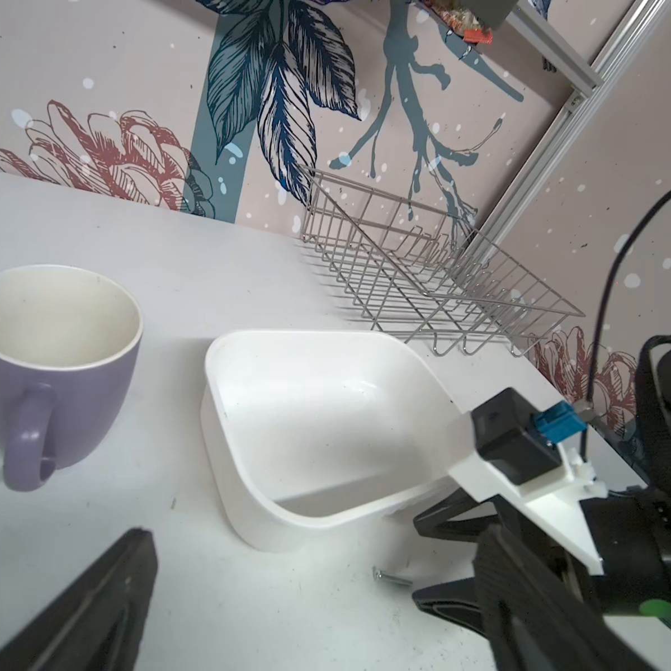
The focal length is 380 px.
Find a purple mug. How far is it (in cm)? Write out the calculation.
Position in the image: (52, 322)
Opposite edges: (41, 265), (76, 462)
Apparent size = √((76 − 41)² + (462 − 265)²) = 200 px
Physical size ≈ 11.6 cm
Depth = focal length × physical size / apparent size = 380 × 11.6 / 200 = 22.0 cm
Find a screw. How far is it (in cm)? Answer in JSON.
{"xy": [377, 574], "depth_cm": 28.4}
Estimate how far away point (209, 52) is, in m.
0.48
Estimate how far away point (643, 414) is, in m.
0.20
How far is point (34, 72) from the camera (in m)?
0.42
